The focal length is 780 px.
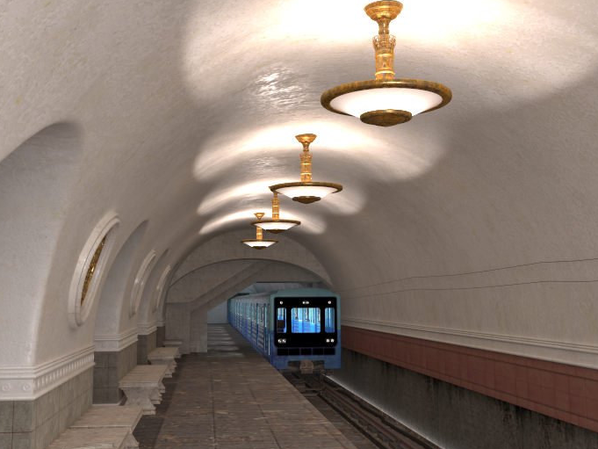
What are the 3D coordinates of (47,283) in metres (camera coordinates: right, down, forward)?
(-2.01, 0.47, 6.21)

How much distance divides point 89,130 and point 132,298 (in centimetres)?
834

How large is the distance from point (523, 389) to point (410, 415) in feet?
21.3

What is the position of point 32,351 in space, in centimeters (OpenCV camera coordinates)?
(-211, 100, 615)

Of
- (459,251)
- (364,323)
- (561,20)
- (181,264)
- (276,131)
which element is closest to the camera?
(561,20)

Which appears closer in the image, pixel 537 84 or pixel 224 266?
pixel 537 84

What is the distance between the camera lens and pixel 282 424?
1108 centimetres

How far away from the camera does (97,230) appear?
24.4ft

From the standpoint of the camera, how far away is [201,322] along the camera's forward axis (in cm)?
2702

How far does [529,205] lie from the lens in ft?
29.8

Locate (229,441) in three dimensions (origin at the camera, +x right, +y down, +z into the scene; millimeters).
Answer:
(-864, 2692, 9780)

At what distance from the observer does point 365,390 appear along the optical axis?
844 inches

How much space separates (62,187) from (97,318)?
667 centimetres

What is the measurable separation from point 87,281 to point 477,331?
6653mm

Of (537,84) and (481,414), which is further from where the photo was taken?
(481,414)

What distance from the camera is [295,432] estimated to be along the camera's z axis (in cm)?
1042

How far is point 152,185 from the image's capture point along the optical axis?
910cm

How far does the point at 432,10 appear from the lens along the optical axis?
20.1 ft

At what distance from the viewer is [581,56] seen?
6070mm

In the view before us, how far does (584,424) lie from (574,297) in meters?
1.42

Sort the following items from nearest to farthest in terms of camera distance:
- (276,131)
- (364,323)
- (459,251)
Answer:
(276,131)
(459,251)
(364,323)

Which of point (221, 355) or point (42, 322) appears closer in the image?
point (42, 322)

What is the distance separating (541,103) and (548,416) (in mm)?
4698
